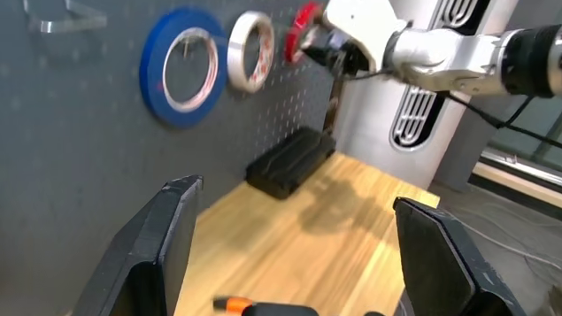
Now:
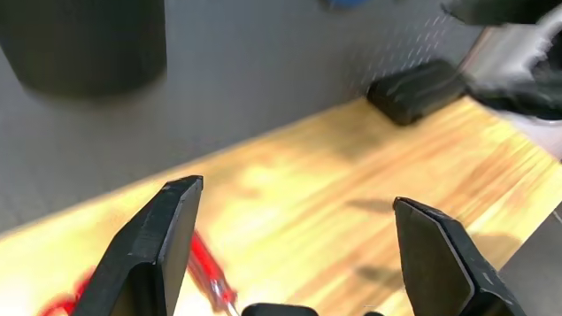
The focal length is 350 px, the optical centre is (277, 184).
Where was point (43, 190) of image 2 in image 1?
out of view
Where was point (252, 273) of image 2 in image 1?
out of view
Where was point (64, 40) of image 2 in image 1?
out of view
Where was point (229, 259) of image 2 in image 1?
out of view
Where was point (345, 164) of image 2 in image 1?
[239, 252]
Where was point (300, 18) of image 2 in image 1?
[148, 146]
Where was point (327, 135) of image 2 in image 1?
[216, 229]
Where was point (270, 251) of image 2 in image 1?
out of view
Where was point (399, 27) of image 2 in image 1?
[252, 119]
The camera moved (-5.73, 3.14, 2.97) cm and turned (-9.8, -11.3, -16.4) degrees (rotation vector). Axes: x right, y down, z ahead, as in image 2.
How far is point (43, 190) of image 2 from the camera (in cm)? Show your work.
Same point in image 1: out of view, so can't triangulate
Depth by eye ≈ 27.4 cm
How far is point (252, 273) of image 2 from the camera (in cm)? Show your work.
Same point in image 1: out of view, so can't triangulate
Depth by eye ≈ 32.6 cm
